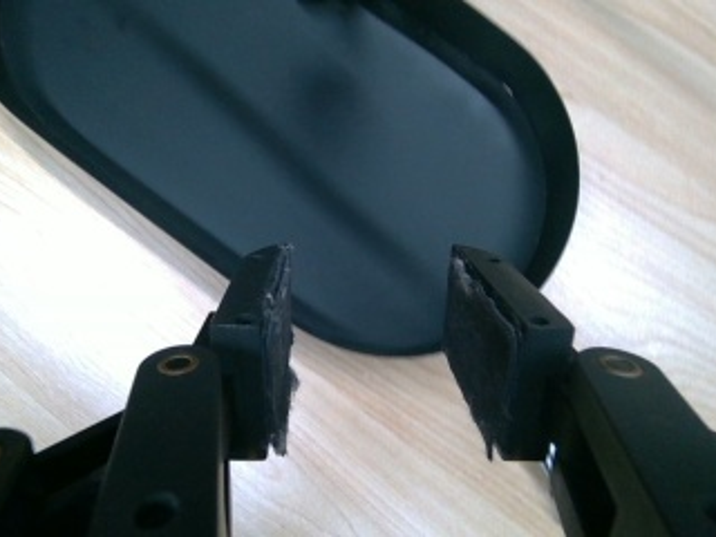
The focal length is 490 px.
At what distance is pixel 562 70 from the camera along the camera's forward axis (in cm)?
24.4

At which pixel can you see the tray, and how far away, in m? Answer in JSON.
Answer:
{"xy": [338, 168], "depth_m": 0.232}

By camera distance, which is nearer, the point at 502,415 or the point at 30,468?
the point at 30,468

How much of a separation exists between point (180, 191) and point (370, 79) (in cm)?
10.6

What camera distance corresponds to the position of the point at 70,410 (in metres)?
0.217

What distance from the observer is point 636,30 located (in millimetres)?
248

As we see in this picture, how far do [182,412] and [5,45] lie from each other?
259mm

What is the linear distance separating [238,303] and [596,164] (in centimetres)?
21.8

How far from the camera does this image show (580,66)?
0.804 feet

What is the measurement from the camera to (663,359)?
0.772 ft

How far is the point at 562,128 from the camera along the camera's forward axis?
0.695 ft

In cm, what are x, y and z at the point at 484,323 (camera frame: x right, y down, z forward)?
(2.2, 1.0, 8.6)

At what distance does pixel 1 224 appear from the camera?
222 millimetres

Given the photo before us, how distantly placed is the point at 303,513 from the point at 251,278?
172 millimetres

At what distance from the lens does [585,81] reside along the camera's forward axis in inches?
9.62

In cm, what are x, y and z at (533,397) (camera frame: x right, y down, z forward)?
(2.7, 2.0, 7.6)

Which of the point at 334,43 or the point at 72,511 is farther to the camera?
the point at 334,43

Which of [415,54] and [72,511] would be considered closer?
[72,511]
